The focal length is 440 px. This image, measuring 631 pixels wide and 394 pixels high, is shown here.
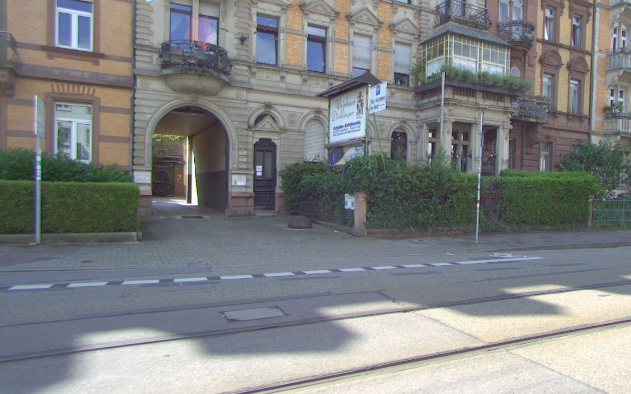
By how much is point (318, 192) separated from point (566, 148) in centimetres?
1812

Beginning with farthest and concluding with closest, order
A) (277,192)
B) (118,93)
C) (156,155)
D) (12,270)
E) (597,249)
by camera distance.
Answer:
(156,155)
(277,192)
(118,93)
(597,249)
(12,270)

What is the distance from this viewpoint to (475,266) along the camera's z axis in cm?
827

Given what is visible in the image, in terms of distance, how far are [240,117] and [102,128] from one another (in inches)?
188

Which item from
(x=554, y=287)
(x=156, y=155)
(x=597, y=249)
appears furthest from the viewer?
(x=156, y=155)

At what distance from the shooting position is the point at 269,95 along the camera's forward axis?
1794 centimetres

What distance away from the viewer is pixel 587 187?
16855 millimetres

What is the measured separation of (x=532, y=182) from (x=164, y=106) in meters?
13.7

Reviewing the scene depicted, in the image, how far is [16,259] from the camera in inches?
324

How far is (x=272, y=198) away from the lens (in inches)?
719

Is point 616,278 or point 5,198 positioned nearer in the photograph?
point 616,278

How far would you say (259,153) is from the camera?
18106mm

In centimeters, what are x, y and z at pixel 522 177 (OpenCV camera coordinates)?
(752, -68, 1549)

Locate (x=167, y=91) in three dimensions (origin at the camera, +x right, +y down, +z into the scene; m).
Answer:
(-5.33, -3.67, 16.17)

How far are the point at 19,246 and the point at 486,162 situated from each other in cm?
2023

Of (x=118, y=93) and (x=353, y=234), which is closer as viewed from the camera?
(x=353, y=234)

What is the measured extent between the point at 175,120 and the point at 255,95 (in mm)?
6567

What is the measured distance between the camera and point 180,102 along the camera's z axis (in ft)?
54.2

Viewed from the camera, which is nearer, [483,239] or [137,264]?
[137,264]

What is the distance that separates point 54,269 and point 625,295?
8908mm

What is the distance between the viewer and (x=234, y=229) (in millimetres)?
13217

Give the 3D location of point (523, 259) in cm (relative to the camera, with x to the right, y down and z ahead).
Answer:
(448, 129, 921)

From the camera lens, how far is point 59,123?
15.5 m
